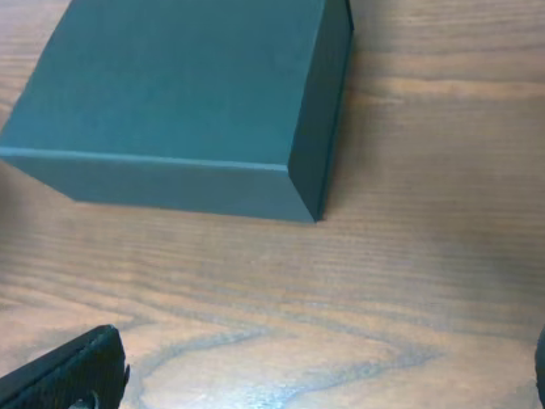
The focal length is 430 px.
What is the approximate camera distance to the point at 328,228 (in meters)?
0.294

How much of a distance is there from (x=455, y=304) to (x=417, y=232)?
0.170ft

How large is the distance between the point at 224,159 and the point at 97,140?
85mm

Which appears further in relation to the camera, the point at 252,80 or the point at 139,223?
the point at 139,223

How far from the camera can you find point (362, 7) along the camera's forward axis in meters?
0.364

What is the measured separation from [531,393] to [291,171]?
0.181 m

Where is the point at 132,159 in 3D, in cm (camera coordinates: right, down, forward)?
(-7.9, -2.6, 25.5)

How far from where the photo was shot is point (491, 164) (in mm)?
275

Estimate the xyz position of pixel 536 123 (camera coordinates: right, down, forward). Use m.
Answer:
(0.185, -0.057, 0.276)

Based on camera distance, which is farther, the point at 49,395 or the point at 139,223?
the point at 139,223

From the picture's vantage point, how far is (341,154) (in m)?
0.314

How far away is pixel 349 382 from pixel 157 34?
0.833 ft

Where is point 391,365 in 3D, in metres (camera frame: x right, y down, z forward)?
(0.071, 0.096, 0.248)

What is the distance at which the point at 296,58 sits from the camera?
0.250 m

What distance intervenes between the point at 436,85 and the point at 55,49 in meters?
0.277

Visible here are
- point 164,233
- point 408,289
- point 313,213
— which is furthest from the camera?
point 164,233

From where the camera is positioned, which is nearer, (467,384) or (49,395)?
(49,395)

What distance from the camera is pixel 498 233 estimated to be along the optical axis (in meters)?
0.257

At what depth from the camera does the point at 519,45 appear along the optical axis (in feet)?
0.997

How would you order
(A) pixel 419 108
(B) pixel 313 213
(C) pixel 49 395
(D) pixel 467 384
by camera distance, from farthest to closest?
(A) pixel 419 108 → (B) pixel 313 213 → (D) pixel 467 384 → (C) pixel 49 395

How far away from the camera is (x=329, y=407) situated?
25.1cm

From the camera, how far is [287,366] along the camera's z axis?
267mm

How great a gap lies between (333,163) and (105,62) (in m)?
0.169
